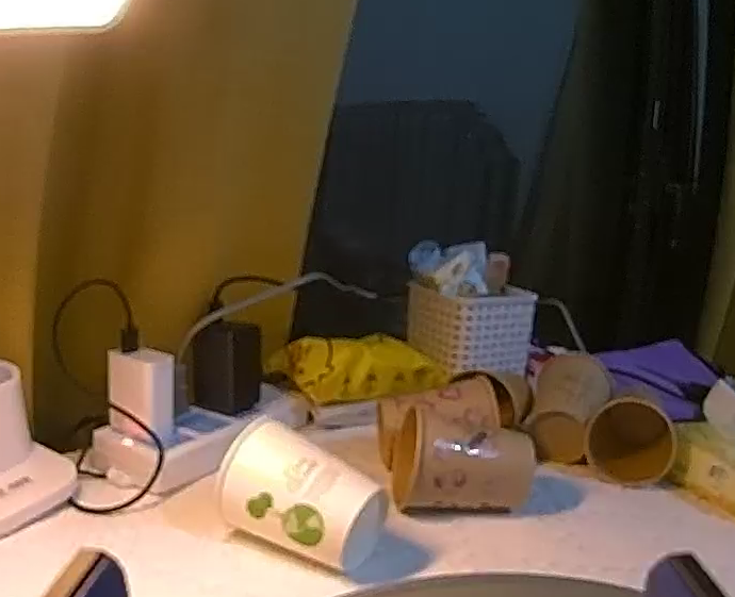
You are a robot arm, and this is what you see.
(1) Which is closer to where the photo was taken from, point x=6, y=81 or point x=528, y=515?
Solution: Point x=6, y=81
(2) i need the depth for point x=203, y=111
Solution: 45.4 cm
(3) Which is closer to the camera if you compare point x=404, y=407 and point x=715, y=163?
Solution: Point x=404, y=407
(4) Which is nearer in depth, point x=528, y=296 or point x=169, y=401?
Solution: Point x=169, y=401
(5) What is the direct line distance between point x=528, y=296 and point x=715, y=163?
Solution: 77.9 cm
